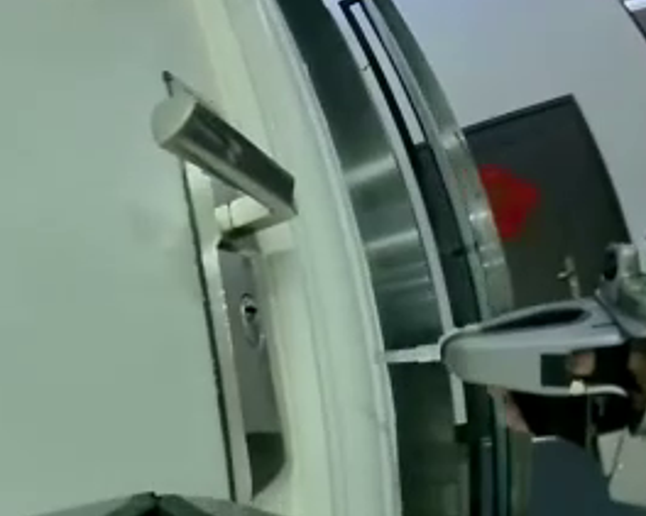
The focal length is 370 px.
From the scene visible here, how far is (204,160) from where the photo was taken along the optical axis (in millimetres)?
163

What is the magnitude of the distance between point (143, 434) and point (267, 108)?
30.8cm

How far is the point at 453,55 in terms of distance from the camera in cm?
330.2

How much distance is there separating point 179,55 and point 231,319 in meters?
0.241

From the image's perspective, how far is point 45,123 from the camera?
5.67 inches

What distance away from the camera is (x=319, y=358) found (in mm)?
297

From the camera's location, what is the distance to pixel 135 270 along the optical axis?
0.176m

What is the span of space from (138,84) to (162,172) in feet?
0.232

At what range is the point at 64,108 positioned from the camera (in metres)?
0.159

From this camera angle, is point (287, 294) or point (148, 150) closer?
point (148, 150)

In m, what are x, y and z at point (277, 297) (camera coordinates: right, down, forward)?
(-0.035, 0.031, 0.298)

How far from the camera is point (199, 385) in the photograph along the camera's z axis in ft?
0.654

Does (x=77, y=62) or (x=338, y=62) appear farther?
(x=338, y=62)

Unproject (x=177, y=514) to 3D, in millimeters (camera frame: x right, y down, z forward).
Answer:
(-32, 67, 77)

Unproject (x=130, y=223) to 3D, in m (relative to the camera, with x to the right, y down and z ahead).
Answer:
(-0.101, -0.021, 0.183)

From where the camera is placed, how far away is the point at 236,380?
220 mm

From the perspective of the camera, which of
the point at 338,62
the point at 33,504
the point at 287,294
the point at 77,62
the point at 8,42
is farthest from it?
the point at 338,62

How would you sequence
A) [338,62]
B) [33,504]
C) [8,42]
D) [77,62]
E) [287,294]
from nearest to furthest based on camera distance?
[33,504]
[8,42]
[77,62]
[287,294]
[338,62]

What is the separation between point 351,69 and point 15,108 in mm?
605

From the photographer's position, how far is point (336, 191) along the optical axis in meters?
0.399

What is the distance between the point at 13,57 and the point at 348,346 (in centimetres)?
32.2

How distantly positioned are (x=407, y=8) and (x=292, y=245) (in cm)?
403.6

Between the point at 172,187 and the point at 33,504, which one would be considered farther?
the point at 172,187
